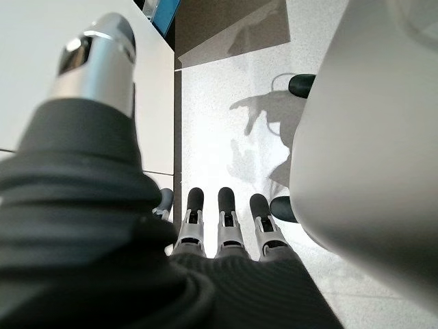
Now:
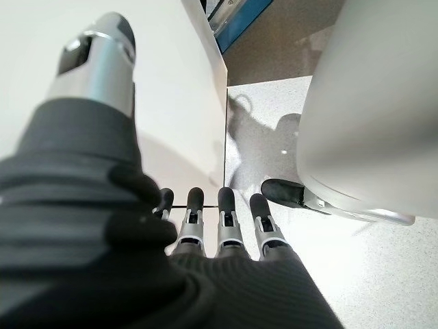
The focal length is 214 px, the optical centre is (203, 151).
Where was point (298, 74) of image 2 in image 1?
[241, 51]
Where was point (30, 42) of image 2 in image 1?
out of view
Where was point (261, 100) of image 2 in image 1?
[209, 78]
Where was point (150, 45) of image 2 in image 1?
[54, 29]
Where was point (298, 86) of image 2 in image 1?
[241, 63]
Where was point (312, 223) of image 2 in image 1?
[254, 183]
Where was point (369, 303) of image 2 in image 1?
[302, 245]
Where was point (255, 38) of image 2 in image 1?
[203, 19]
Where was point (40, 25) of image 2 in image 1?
out of view
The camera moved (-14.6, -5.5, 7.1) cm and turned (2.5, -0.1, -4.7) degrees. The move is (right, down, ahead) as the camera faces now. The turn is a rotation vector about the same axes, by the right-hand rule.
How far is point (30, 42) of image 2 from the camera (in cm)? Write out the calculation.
Match in image 1: out of view, so can't triangulate
Depth: about 15.0 cm
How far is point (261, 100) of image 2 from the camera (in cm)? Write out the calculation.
Match in image 1: (209, 78)
Lens distortion: small
Without the rotation = (209, 78) rotated by (-2.5, 0.1, 4.7) degrees = (215, 89)
Parallax in x = 215 - 261 = -46 px
Pixels from centre = 215 - 203 = 12 px
Depth = (focal length * move right - pixels from centre * move ahead) / parallax = (214 * (-14.6) - 12 * 7.1) / (-46) = (-3124.4 - 85.2) / (-46) = -3209.6 / (-46) = 69.8 cm
